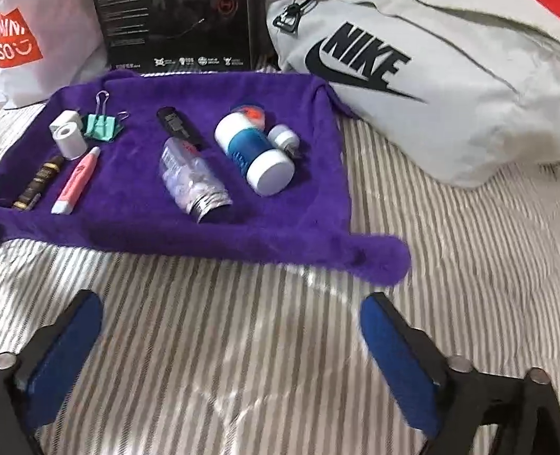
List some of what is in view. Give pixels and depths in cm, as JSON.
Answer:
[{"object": "pink tube", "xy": [78, 182], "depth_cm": 25.6}, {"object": "grey Nike bag", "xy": [410, 55], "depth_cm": 23.5}, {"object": "purple towel", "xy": [130, 224], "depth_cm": 20.5}, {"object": "green binder clip", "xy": [102, 127], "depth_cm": 29.8}, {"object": "white-and-blue bottle", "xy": [254, 156], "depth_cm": 24.6}]

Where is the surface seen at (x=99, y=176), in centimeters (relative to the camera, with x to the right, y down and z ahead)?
(-17.3, -4.8, 27.5)

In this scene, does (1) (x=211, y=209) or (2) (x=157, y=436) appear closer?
(2) (x=157, y=436)

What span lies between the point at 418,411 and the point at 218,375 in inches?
5.61

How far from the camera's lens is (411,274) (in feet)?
0.761

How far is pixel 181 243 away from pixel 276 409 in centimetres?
12.6

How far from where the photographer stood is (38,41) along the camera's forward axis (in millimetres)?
272

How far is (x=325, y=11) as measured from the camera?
28.7 centimetres

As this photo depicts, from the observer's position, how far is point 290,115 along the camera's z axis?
1.058ft

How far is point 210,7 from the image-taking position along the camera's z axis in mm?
320

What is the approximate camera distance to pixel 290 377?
0.617ft

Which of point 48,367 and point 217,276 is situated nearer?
point 48,367

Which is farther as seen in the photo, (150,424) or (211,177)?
(211,177)

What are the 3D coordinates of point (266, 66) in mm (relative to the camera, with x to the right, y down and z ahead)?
(-13, -220, 409)

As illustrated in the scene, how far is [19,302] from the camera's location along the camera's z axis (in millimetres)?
199

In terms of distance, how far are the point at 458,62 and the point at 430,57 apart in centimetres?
2.5

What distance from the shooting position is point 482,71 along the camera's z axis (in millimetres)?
198

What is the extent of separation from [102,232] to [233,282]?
0.102m
